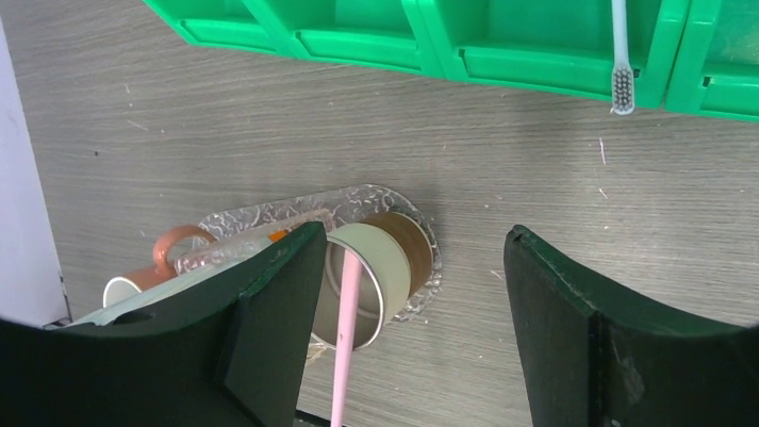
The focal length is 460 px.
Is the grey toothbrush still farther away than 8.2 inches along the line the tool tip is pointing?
no
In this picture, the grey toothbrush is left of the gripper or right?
right
